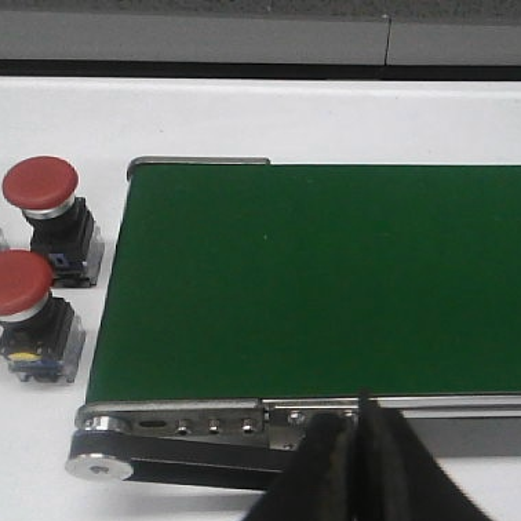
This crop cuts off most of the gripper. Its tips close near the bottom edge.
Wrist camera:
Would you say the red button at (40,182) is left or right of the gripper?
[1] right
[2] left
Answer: 2
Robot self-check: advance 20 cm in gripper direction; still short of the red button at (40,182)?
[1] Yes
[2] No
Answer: 1
